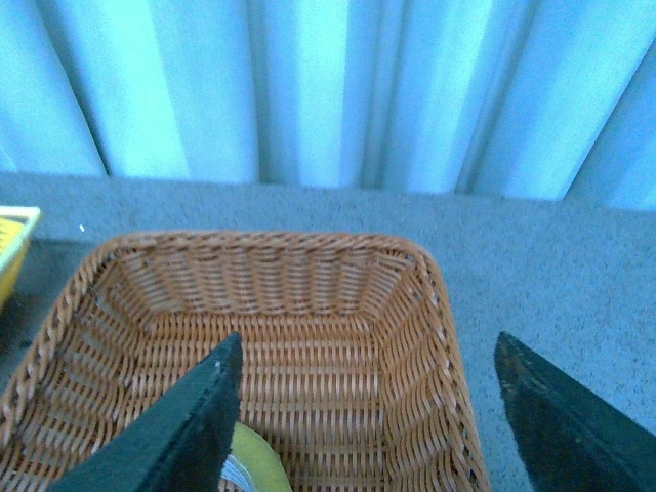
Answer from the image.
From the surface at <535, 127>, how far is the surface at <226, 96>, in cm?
Around 31.0 cm
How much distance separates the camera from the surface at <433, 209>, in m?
Around 0.419 m
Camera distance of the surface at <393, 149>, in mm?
Around 453 mm
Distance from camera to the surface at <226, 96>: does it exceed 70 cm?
No
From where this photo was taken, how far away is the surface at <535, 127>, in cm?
Around 41.3 cm
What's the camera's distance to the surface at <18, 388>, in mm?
Around 210 mm
